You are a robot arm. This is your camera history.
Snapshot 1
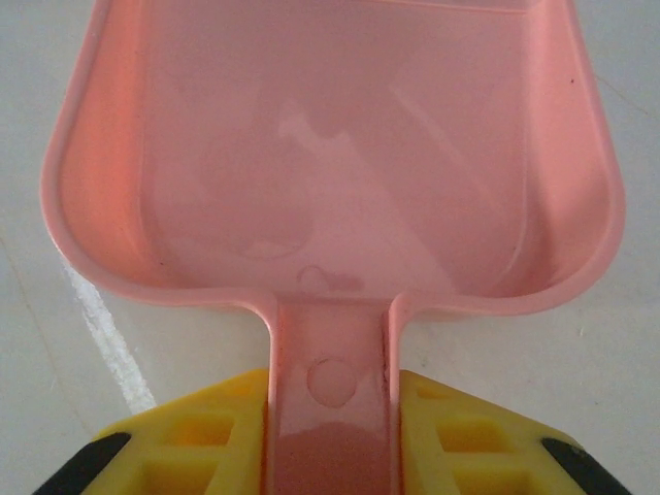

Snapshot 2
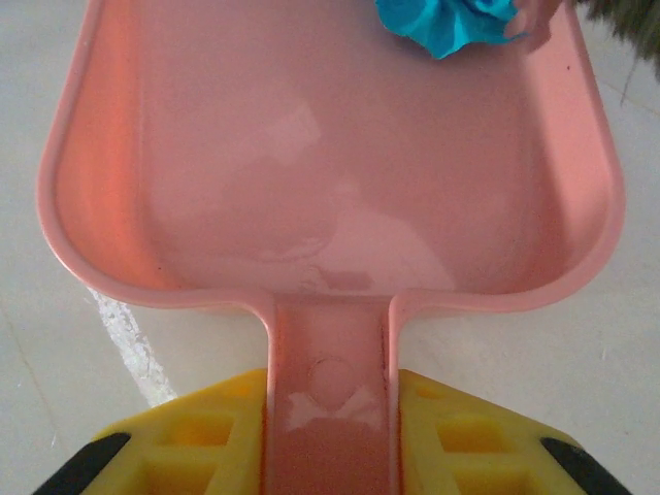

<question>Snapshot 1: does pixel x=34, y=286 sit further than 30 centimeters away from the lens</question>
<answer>no</answer>
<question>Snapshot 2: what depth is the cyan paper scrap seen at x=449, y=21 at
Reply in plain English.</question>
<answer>Looking through the camera, the cyan paper scrap seen at x=449, y=21 is about 12.1 centimeters away.</answer>
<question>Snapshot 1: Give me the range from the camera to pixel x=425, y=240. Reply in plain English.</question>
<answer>The distance from the camera to pixel x=425, y=240 is 12.7 centimeters.</answer>
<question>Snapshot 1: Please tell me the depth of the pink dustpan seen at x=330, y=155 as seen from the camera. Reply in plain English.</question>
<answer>The pink dustpan seen at x=330, y=155 is at a depth of 13.2 centimeters.</answer>
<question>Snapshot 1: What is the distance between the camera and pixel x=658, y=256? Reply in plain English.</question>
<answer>From where the picture was taken, pixel x=658, y=256 is about 13.0 centimeters away.</answer>
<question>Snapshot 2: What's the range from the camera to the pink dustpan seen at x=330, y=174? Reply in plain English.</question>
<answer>In camera coordinates, the pink dustpan seen at x=330, y=174 has a depth of 12.7 centimeters.</answer>
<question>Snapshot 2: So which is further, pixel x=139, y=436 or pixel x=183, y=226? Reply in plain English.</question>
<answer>Seen from the camera, of pixel x=139, y=436 and pixel x=183, y=226 the further one is pixel x=183, y=226.</answer>
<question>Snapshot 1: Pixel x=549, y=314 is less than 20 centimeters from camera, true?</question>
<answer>yes</answer>
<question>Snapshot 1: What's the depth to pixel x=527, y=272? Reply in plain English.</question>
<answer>From where the picture was taken, pixel x=527, y=272 is about 12.0 centimeters away.</answer>
